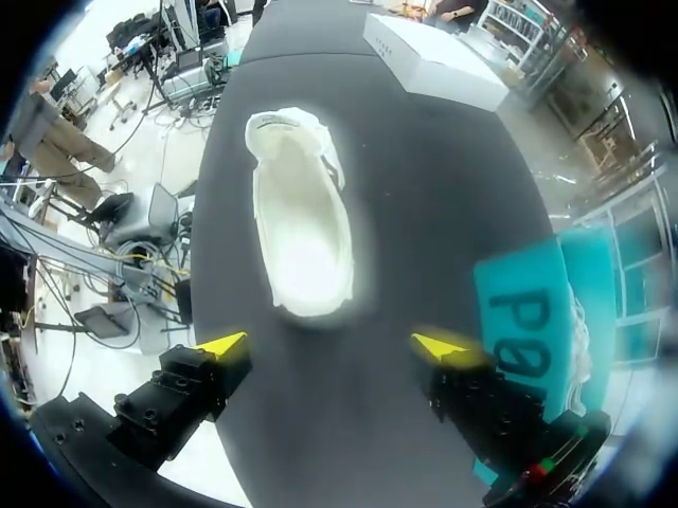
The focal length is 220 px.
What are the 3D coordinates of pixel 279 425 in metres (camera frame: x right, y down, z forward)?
(-0.069, 0.218, 0.222)

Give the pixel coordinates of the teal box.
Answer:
(530, 319)

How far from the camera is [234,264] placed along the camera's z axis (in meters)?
0.27

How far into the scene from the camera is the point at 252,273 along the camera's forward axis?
0.27 metres

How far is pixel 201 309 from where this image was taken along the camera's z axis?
0.820ft

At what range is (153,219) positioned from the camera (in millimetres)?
739

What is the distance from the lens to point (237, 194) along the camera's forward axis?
0.951ft

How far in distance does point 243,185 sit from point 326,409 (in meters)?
0.32

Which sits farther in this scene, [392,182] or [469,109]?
[469,109]

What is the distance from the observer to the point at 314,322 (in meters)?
0.26

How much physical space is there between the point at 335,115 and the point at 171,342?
108.5cm

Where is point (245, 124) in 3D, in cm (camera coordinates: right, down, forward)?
(-15.4, -23.4, 32.3)

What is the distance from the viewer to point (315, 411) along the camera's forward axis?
23.1cm

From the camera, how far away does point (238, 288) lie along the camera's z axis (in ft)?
0.85

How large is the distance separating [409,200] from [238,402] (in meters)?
0.36

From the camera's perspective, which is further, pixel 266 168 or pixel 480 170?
pixel 480 170

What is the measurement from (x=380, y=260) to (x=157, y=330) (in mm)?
940
